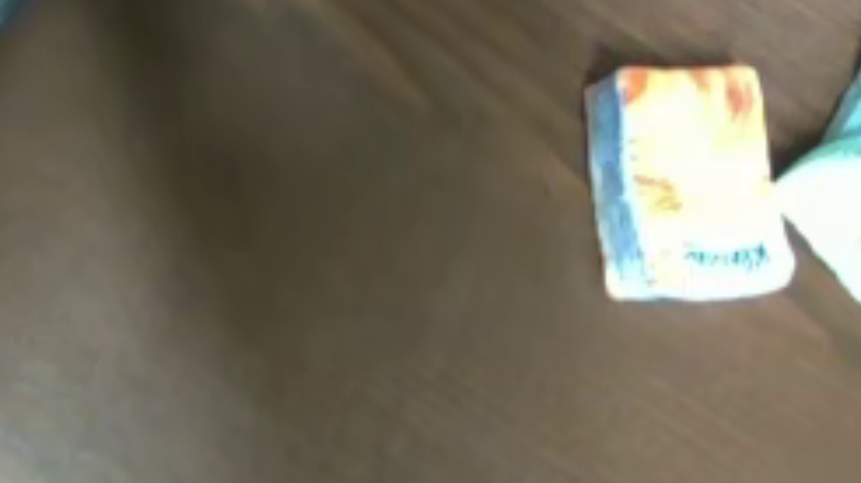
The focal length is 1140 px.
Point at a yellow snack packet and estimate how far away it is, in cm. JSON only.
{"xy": [680, 134], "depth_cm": 36.9}
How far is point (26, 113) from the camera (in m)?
0.351
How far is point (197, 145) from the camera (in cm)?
36.1
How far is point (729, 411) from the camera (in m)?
0.377
